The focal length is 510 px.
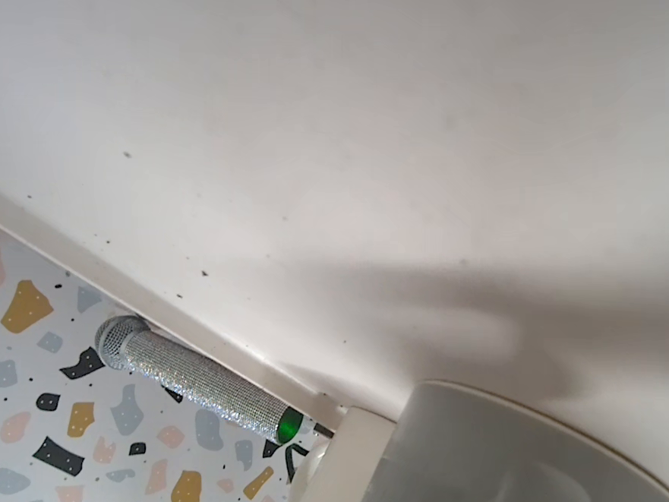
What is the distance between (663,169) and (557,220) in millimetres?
12

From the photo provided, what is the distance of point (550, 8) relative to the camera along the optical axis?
0.031 meters

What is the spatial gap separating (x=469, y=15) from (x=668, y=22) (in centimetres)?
1.2

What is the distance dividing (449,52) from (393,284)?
0.166 ft

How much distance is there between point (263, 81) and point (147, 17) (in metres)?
0.013

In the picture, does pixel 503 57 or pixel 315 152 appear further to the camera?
pixel 315 152

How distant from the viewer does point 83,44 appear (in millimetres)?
72

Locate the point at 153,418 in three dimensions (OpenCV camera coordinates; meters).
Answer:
(-0.230, 0.209, 0.711)

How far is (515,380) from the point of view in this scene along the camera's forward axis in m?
0.093

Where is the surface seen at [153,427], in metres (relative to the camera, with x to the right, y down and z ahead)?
(-0.231, 0.221, 0.710)

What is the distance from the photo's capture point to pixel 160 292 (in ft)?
0.776

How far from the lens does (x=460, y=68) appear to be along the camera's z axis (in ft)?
0.126

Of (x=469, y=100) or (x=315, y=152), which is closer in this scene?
(x=469, y=100)

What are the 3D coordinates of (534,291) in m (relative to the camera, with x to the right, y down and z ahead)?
(0.025, 0.005, 0.060)

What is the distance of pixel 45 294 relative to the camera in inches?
26.11

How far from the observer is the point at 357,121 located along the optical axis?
0.167 ft

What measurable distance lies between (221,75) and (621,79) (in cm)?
4.0

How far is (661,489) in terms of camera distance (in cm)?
9.5

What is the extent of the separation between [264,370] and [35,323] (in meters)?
0.491

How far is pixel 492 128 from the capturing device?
41 millimetres
